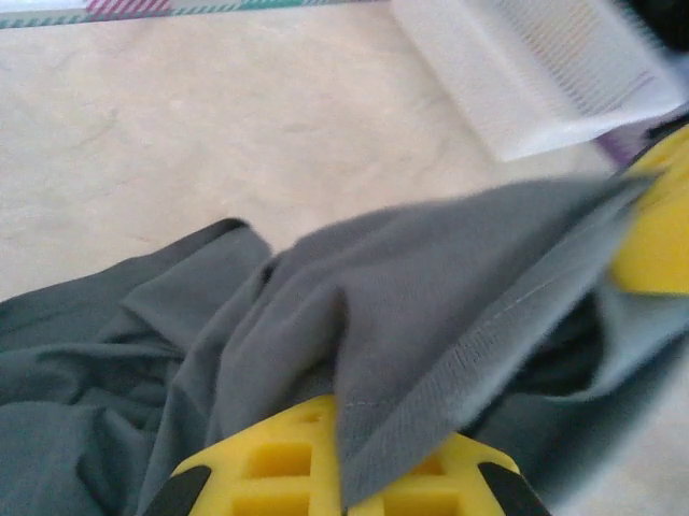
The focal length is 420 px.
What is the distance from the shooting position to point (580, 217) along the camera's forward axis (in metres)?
0.085

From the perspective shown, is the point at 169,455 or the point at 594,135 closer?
the point at 169,455

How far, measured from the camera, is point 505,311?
0.237ft

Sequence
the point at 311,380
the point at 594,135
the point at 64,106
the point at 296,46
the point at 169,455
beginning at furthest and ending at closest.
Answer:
1. the point at 594,135
2. the point at 296,46
3. the point at 64,106
4. the point at 169,455
5. the point at 311,380

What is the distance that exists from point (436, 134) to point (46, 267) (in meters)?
0.405

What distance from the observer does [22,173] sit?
1.085 feet

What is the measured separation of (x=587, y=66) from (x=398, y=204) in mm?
376

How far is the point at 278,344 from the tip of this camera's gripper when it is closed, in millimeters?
23

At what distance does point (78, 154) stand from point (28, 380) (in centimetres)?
19.1

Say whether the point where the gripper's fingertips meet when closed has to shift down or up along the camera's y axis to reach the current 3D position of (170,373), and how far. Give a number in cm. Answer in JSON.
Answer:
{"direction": "down", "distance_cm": 4.0}

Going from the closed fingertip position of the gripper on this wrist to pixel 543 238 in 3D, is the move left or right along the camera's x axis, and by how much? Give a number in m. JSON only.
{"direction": "right", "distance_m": 0.039}

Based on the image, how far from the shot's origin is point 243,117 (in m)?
0.421

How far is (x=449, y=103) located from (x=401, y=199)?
180 millimetres

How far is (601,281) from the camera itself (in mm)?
102

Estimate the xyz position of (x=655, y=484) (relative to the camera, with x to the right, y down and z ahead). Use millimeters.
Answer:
(275, 195, 363)

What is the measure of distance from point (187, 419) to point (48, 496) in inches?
2.72

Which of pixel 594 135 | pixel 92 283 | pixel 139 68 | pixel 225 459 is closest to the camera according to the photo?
pixel 225 459

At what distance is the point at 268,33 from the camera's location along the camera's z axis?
1.605 feet

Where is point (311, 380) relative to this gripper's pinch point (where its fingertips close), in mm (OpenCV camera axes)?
(-7, -6, 8)

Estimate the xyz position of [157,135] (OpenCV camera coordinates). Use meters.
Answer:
(-0.165, -0.113, 0.383)

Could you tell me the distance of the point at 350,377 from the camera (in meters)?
0.079

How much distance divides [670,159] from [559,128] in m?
0.334

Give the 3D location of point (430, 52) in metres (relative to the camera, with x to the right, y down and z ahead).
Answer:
(0.116, -0.262, 0.529)

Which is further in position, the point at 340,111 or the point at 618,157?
the point at 618,157

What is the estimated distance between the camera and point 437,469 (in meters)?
0.065

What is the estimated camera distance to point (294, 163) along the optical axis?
0.413m

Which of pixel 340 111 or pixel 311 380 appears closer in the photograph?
pixel 311 380
